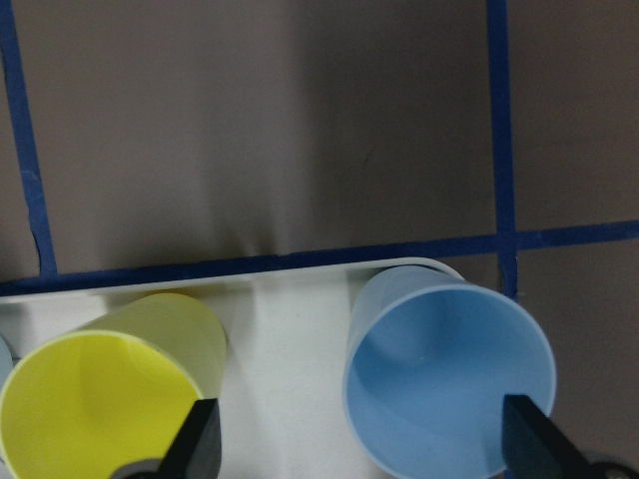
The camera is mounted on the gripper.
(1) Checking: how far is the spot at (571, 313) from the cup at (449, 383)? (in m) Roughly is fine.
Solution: 0.09 metres
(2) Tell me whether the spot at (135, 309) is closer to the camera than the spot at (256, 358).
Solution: yes
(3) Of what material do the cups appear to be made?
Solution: The cups appear to be made of plastic.
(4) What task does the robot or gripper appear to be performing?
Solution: The gripper appears to be positioned to handle or arrange cups.
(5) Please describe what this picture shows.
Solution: The picture shows a yellow cup and a light blue cup above a white surface, with dark gripper fingers at the lower edge and a brownish-grey surface marked with blue lines behind them.
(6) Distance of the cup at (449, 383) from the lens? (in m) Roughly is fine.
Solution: 0.22 metres
